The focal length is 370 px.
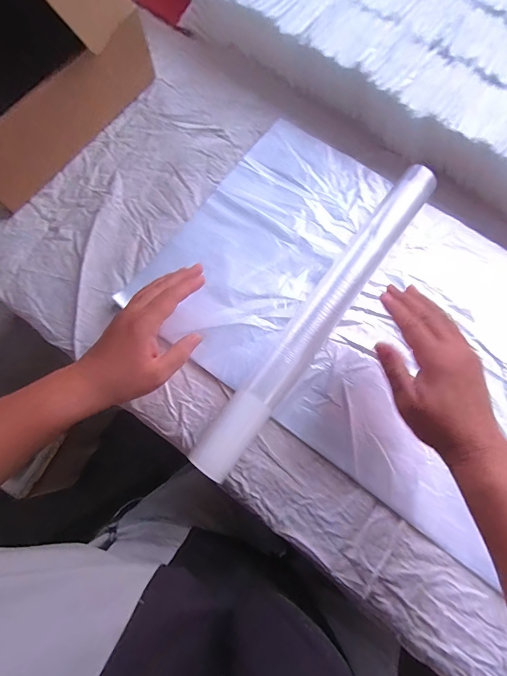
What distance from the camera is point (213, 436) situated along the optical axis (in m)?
0.332

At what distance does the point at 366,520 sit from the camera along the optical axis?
1.132ft

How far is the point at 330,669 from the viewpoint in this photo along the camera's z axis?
15.0 centimetres

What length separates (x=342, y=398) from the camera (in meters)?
0.373

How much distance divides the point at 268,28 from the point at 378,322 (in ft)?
1.233

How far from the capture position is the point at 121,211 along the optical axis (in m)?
0.430

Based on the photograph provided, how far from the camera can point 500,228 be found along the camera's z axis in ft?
1.456

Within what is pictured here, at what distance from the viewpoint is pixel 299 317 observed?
36.5 cm

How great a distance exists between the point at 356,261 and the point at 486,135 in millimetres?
198

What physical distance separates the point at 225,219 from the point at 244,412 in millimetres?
224

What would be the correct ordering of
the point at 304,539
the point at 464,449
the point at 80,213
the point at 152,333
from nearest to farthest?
1. the point at 464,449
2. the point at 152,333
3. the point at 304,539
4. the point at 80,213

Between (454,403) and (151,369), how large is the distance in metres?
0.236

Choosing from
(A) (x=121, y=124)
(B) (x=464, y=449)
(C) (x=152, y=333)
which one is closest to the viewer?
(B) (x=464, y=449)

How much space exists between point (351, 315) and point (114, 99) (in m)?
0.380

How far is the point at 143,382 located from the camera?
30.6 cm

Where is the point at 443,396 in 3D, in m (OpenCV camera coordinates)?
(0.141, 0.043, 0.274)

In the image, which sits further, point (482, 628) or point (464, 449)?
point (482, 628)

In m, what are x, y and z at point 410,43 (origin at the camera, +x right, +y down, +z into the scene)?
(0.179, -0.337, 0.424)

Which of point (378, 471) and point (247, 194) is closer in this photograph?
point (378, 471)

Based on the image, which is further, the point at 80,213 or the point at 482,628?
the point at 80,213

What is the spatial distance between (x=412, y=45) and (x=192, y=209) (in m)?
0.312

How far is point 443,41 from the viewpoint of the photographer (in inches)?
16.78

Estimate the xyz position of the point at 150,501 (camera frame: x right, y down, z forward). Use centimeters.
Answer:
(-13.5, 21.4, 48.6)
